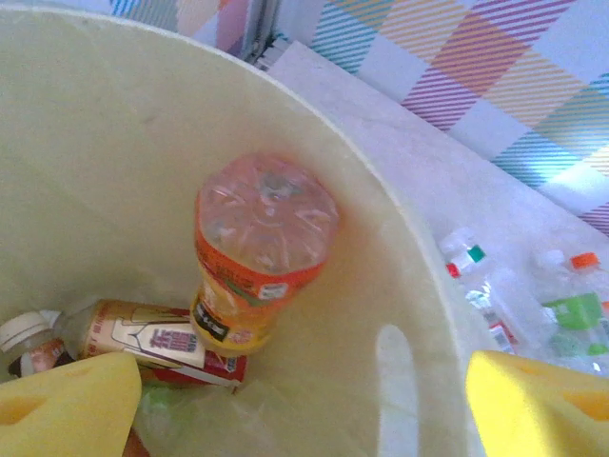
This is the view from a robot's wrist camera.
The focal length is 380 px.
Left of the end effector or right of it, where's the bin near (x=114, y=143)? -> left
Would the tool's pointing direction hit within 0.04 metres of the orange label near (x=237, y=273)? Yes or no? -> Yes.
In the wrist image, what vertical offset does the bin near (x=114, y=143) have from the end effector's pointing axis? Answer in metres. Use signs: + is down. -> -0.03
